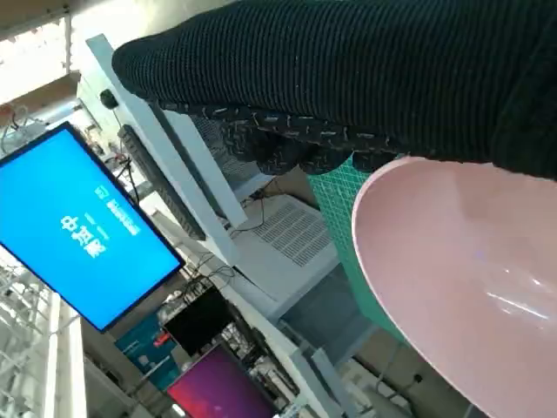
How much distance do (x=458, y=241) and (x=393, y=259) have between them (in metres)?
0.037

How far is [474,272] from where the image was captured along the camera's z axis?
0.677 feet

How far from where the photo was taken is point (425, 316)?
0.701ft

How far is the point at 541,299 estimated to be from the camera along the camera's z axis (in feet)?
0.625

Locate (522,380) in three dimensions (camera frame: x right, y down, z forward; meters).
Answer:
(0.130, 0.092, 0.186)

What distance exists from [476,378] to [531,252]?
0.258 feet

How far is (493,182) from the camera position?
16.1 cm

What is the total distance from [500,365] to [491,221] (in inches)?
3.23

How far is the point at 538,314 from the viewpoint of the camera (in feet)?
0.633

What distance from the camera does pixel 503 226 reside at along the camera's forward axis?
0.180 metres

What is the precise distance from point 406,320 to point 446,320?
0.93 inches

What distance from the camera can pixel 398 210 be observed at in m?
0.174

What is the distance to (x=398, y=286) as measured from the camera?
0.209m

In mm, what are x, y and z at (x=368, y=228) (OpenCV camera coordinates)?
(47, 11, 181)

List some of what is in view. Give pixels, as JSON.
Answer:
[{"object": "glove", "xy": [365, 78]}]
